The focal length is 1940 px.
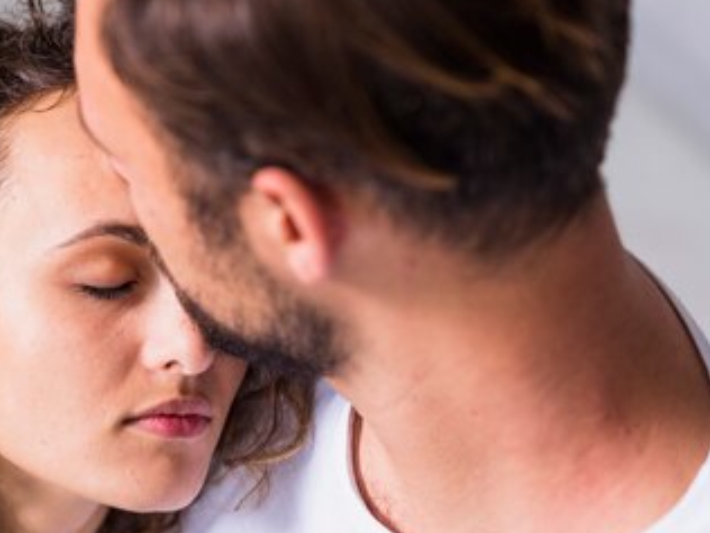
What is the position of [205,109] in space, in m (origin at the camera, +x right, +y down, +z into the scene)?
(-0.08, -0.08, 1.03)

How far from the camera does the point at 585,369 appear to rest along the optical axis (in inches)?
47.4

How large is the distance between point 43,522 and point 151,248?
0.91ft

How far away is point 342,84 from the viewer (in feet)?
3.27

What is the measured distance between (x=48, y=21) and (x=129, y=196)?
208 millimetres

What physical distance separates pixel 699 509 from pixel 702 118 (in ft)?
6.65

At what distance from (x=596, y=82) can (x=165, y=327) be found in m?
0.36

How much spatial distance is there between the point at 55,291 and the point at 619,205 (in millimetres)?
1845

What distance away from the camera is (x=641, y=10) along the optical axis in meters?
3.22

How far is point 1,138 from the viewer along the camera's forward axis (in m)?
1.31

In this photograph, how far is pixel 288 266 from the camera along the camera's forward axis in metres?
1.11

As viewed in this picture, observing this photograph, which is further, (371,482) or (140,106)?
(371,482)

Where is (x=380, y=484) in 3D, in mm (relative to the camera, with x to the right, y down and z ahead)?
(18, 153, 1370)

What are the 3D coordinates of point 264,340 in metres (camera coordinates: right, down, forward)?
(-0.06, 0.05, 1.19)

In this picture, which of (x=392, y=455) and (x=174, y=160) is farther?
(x=392, y=455)

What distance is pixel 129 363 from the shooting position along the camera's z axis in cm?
130

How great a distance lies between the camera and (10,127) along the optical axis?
1317 mm

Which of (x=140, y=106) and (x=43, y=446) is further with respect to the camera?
(x=43, y=446)

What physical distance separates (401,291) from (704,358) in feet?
0.81

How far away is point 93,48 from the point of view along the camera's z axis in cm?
108

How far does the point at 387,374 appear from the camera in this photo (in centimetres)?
119
